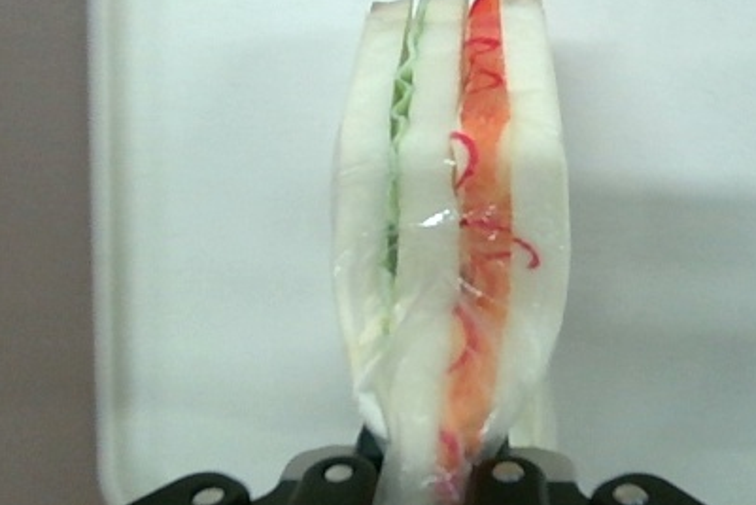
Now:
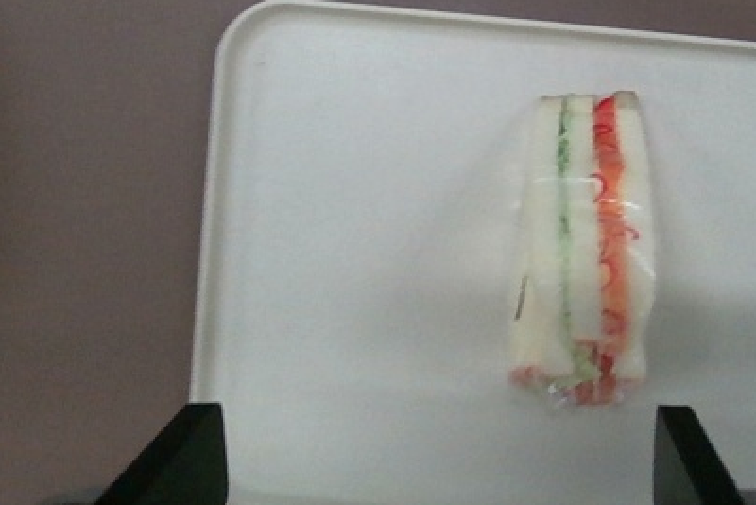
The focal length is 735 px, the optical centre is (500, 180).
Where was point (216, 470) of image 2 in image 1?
on the gripper
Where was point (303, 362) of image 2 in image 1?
[242, 337]
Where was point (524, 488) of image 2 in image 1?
hidden
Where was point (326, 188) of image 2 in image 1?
[255, 117]
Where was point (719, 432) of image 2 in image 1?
out of view
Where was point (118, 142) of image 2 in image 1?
out of view
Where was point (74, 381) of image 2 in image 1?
out of view
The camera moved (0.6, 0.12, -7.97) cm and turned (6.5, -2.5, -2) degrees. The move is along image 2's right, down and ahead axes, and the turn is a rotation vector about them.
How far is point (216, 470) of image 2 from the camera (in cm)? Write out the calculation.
In image 1: it moves with the camera, so can't triangulate
Depth by eye: about 14.5 cm
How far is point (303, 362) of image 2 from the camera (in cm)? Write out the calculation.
In image 1: (242, 337)
Lens distortion: small
Corrected for the turn = (242, 337) rotated by (-6.5, 2.5, 2) degrees = (263, 415)
Disparity in y = 415 - 362 = 53 px
Pixels from centre = 415 - 180 = 235 px
Depth = (focal length * move down - pixels from centre * move ahead) / disparity = (735 * 0.12 - 235 * (-7.97)) / 53 = (88.2 - (-1872.95)) / 53 = 1961.15 / 53 = 37.0 cm
